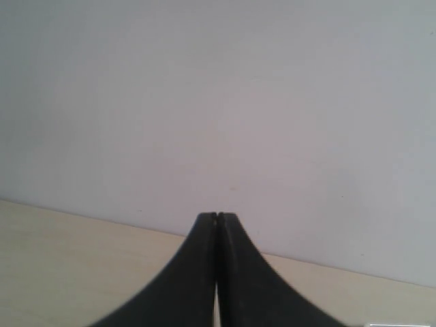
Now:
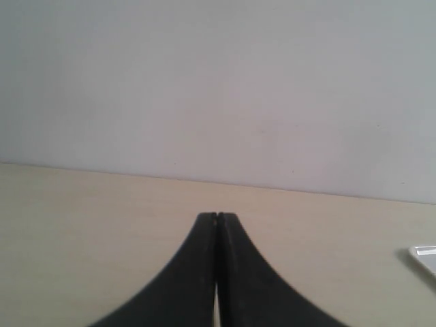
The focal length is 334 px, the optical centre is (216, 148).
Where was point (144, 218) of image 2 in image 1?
[100, 268]
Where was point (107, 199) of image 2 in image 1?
[63, 243]
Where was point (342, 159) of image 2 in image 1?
[307, 224]
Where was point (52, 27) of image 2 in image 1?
[38, 63]
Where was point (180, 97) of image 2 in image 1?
[156, 145]
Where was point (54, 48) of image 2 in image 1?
[36, 82]
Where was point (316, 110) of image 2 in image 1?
[286, 174]
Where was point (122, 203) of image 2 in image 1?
[79, 249]
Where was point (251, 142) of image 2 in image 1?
[220, 197]
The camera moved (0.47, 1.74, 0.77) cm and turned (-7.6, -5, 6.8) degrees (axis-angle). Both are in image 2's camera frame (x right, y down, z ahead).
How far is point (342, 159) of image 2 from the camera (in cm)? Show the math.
Same point in image 1: (307, 224)
Lens distortion: small
Corrected for the turn = (307, 224) rotated by (7.6, 5, -6.8) degrees = (343, 167)
Shift in y = 167 − 159 = 8 px, too small to triangulate
Estimated depth ≈ 70.1 cm
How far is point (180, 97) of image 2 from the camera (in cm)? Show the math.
Same point in image 1: (156, 145)
Lens distortion: small
Corrected for the turn = (156, 145) rotated by (7.6, 5, -6.8) degrees = (183, 106)
Shift in y = 106 − 97 = 9 px, too small to triangulate
Estimated depth ≈ 64.4 cm
